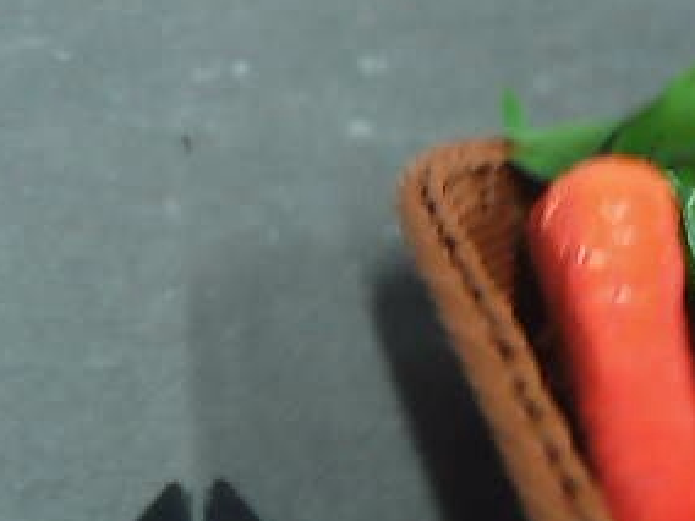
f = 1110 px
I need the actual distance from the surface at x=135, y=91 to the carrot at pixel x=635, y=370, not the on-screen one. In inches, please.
12.4 inches

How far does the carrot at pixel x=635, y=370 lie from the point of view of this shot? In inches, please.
11.4 inches

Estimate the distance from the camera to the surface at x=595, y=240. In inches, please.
12.1 inches

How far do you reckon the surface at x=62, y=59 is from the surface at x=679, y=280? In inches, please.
14.1 inches

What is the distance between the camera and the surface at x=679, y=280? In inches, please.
12.2 inches

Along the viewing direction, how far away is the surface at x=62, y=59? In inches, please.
22.0 inches

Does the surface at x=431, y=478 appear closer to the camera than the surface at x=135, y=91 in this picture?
yes

